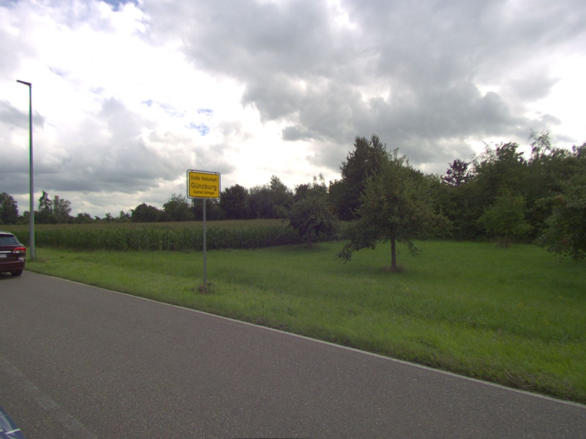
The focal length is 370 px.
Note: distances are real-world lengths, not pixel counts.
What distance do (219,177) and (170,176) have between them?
1271 millimetres

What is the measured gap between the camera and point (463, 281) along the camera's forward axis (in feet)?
45.1

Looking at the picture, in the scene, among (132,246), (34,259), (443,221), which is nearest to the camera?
(34,259)

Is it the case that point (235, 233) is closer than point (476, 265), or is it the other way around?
point (476, 265)

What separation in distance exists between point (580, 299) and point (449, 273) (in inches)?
259

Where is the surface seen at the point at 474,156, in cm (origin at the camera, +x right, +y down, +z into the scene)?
(2274, -765, 4718)

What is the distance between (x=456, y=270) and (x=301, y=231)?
17.2 metres

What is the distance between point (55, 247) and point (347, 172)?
3949cm

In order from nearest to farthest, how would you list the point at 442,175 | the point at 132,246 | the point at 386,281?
the point at 386,281 → the point at 132,246 → the point at 442,175

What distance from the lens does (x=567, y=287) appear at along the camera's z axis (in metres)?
12.5

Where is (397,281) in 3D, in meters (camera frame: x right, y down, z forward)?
(3.64, 2.11, 12.98)

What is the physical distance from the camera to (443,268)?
18.7 meters

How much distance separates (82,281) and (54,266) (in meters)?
5.82

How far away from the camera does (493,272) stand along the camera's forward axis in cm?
1692

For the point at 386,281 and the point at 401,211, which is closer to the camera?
the point at 386,281

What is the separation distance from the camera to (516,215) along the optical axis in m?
31.0

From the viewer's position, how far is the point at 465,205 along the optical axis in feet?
147

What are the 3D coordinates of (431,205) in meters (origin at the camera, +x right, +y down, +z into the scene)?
(6.12, -0.60, 16.56)

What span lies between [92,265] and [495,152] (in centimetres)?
4567

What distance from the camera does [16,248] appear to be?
9.44 metres

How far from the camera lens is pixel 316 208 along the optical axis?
29.6 m

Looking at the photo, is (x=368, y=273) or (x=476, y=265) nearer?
(x=368, y=273)

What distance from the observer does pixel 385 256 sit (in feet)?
83.1
